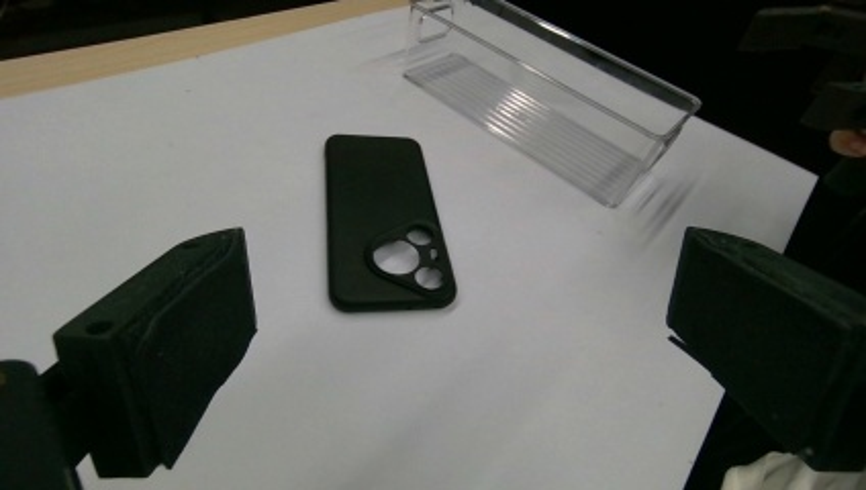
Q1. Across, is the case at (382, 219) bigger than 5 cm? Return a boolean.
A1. true

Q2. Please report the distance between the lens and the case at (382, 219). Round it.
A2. 30 cm

